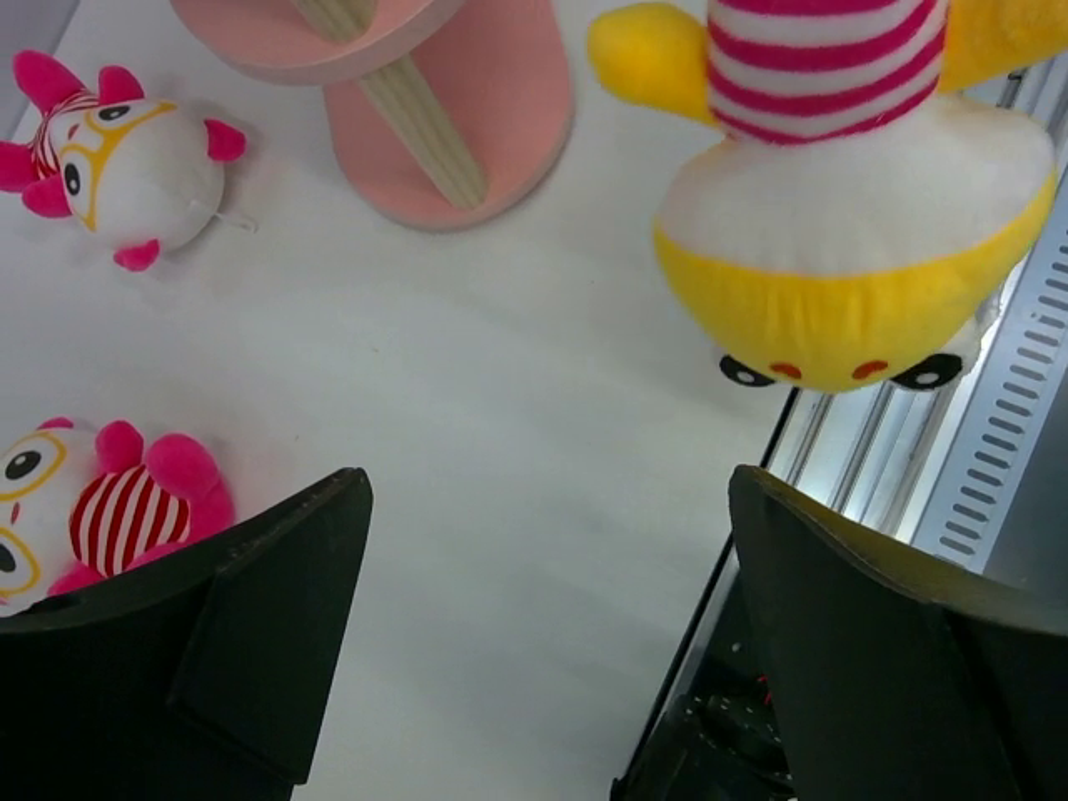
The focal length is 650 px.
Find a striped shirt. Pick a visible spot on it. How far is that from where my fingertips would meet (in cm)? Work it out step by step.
Where the fingertips would meet: pixel (546, 485), depth ~ 14.9 cm
Striped shirt: pixel (803, 70), depth ~ 16.8 cm
Ahead = object depth - fingertip depth = 16.8 - 14.9 = 1.9 cm
Right of the fingertips ~ 6.7 cm
Down from the fingertips ~ -10.5 cm
Distance = sqrt(ahead**2 + right**2 + down**2) = sqrt(1.9**2 + 6.7**2 + (-10.5)**2) = 12.6 cm
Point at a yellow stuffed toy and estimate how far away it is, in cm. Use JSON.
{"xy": [840, 241], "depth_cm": 18.3}
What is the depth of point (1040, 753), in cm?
5.8
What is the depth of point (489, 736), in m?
0.41
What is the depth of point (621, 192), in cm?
44.2
